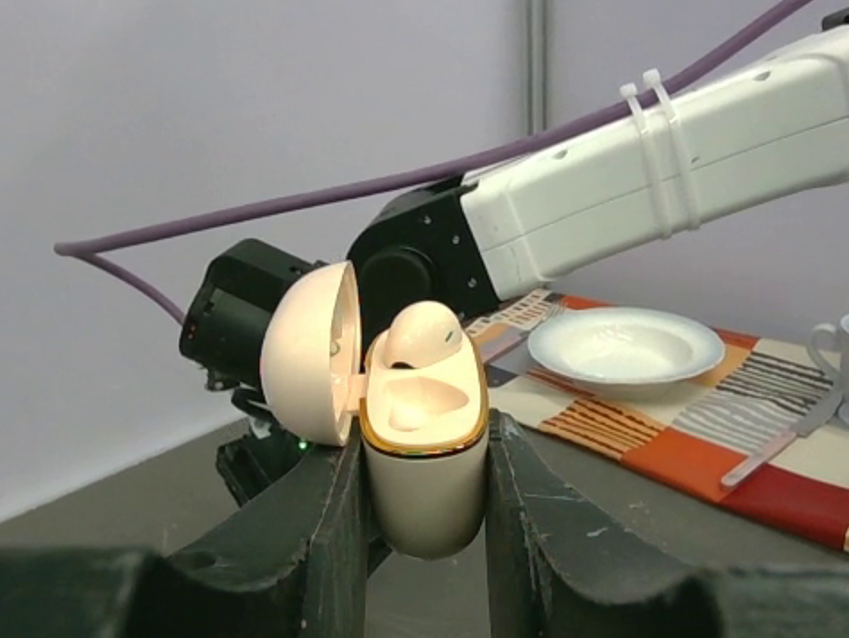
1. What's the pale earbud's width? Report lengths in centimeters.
1.5 cm
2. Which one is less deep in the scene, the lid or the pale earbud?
the lid
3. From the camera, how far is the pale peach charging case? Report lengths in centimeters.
12.0 cm
